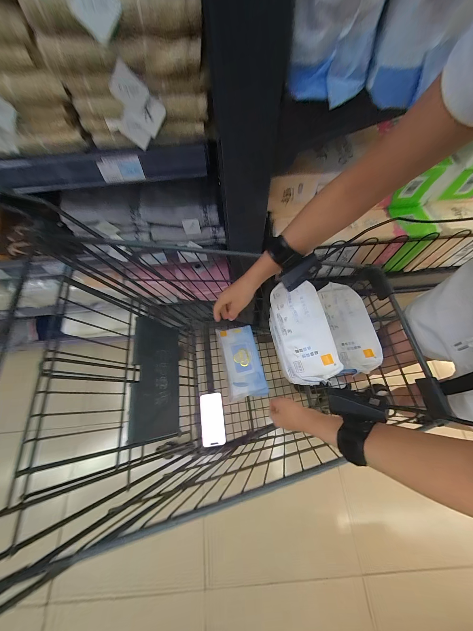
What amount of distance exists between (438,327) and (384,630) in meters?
1.089

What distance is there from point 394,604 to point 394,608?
1.1cm

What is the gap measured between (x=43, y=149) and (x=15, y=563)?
81.7 cm

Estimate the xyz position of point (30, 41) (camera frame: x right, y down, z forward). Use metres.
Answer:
(-0.239, -0.317, 0.247)

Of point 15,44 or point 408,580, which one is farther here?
point 408,580

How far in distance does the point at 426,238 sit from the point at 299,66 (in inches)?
17.68

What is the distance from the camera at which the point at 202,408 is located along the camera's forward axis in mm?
660

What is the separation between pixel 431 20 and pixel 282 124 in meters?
0.160

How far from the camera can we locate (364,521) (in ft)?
2.976

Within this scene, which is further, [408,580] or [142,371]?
[408,580]

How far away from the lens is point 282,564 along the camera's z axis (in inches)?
32.95

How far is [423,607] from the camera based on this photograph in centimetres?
75.0

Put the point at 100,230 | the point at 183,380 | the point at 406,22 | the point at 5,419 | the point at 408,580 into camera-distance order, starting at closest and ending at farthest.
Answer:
the point at 406,22
the point at 100,230
the point at 183,380
the point at 408,580
the point at 5,419

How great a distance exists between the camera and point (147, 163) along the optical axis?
37.1 cm

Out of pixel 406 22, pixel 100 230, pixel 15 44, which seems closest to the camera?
pixel 406 22

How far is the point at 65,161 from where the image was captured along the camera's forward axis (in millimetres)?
362

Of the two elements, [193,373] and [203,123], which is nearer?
[203,123]

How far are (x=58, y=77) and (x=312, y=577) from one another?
149.1 cm

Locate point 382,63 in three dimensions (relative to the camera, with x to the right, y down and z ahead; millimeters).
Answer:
(173, -298, 253)

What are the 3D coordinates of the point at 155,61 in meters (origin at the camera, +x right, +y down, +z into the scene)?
(-0.097, -0.304, 0.256)

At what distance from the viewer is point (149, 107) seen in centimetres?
29.3

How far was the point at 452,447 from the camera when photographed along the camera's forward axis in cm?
21.9

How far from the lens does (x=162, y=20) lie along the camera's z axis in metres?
0.225
